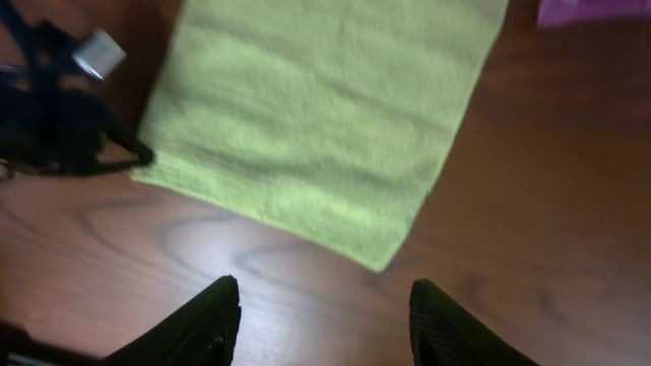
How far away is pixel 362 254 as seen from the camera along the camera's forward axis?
34.1 centimetres

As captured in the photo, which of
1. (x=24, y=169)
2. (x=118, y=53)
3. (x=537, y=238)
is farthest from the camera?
(x=537, y=238)

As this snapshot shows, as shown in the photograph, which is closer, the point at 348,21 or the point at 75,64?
the point at 75,64

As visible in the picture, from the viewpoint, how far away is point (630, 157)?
30.9 centimetres

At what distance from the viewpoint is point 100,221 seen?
369mm

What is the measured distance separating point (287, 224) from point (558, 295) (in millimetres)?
281

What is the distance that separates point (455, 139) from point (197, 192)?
10.66 inches

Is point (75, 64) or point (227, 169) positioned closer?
point (75, 64)

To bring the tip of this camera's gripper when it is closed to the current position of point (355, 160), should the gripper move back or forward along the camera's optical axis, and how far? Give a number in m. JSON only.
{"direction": "forward", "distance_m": 0.239}

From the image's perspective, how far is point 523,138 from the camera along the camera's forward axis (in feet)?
1.039

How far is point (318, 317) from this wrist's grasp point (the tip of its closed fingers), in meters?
0.279

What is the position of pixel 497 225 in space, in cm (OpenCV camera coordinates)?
(17.4, 4.3, 32.6)

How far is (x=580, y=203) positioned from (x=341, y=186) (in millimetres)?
232

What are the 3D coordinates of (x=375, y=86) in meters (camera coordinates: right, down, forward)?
(0.053, -0.094, 0.326)

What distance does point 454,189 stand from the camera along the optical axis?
0.327 metres

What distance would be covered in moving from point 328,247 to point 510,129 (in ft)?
0.702

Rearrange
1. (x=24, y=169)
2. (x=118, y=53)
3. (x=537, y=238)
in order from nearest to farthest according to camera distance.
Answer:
1. (x=24, y=169)
2. (x=118, y=53)
3. (x=537, y=238)

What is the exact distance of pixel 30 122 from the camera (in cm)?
25.1

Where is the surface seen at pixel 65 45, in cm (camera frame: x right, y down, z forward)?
(-23.0, -12.2, 29.3)

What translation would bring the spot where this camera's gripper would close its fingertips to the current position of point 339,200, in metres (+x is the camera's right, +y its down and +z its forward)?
(0.017, -0.015, 0.244)

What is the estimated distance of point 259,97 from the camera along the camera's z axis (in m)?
0.338

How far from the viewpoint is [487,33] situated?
312 mm

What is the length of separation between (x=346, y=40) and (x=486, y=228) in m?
0.233

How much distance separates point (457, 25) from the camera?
31.5cm

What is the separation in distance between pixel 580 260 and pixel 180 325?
38.1 cm

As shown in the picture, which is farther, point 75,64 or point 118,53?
point 118,53

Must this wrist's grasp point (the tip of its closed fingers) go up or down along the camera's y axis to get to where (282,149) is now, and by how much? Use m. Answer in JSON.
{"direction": "up", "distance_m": 0.067}
